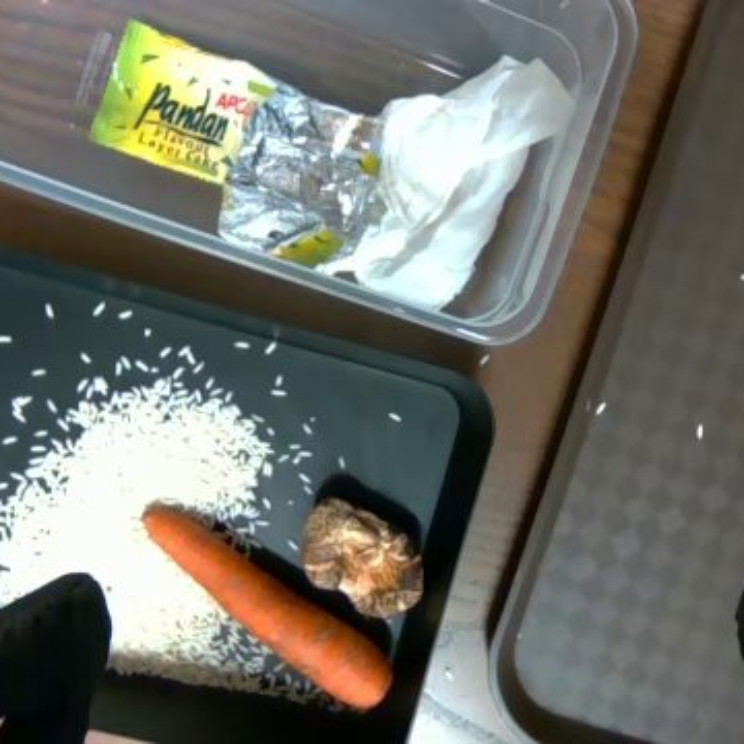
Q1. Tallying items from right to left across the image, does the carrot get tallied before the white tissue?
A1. No.

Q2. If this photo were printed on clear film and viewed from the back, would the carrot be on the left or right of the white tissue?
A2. Right.

